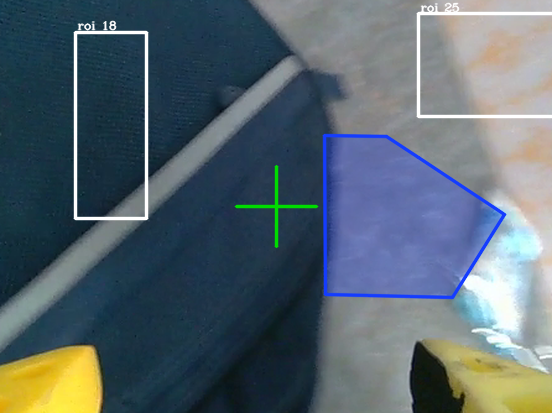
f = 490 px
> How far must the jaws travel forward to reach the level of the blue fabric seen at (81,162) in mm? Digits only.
103
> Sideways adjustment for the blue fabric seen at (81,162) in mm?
left 67
